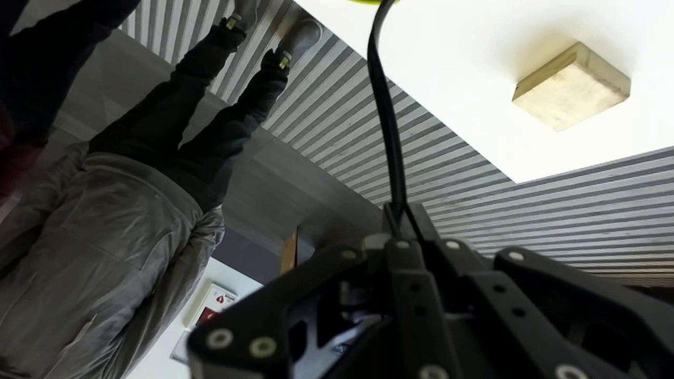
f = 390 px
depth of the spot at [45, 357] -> 35.9 inches
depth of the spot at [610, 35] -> 13.4 inches
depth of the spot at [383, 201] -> 105.8 inches
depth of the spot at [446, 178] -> 84.0 inches
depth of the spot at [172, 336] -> 174.1 inches
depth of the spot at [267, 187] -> 130.4 inches
